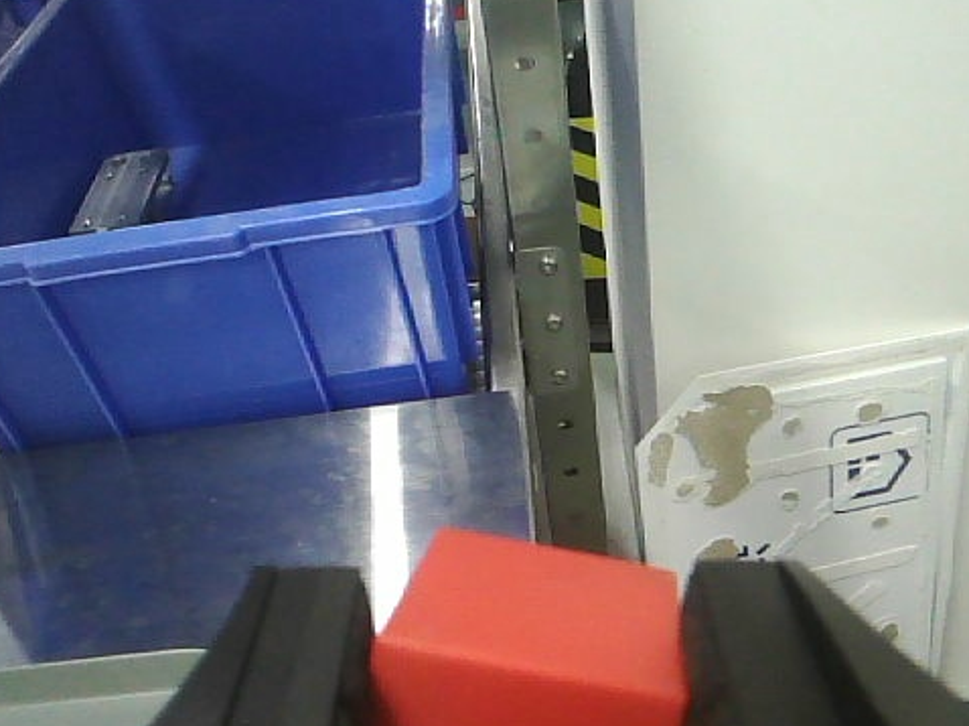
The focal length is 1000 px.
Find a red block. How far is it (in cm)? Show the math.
Pixel: (522, 720)
Edge pixels: (378, 702), (682, 721)
Apparent size = √((682 - 378)² + (721 - 702)²) = 305 px
True size ≈ 2.9 cm
Distance from the camera = focal length · true size / apparent size = 1000 · 2.9 / 305 = 9.5 cm
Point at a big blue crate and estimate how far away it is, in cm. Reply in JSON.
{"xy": [183, 295], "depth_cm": 57.5}
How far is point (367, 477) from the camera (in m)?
0.564
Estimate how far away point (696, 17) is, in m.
0.718
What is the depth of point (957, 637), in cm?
103.1
